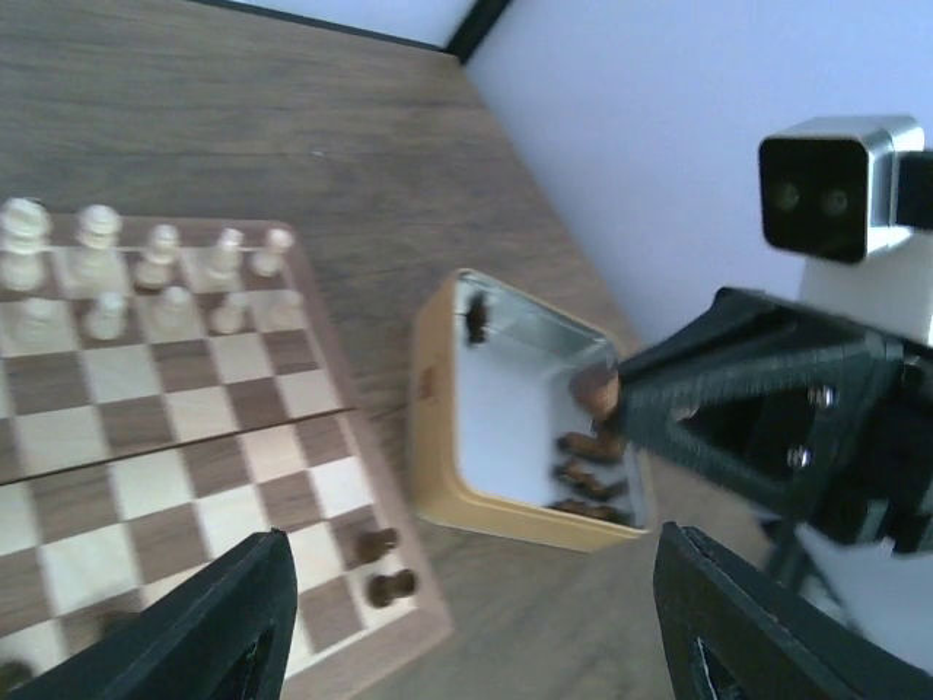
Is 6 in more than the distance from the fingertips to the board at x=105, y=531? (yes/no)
no
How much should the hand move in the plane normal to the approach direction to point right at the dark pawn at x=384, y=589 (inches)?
2 in left, 6 in down
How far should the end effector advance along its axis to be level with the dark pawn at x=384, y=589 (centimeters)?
15 cm
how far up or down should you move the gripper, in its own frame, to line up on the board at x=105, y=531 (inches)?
4 in down
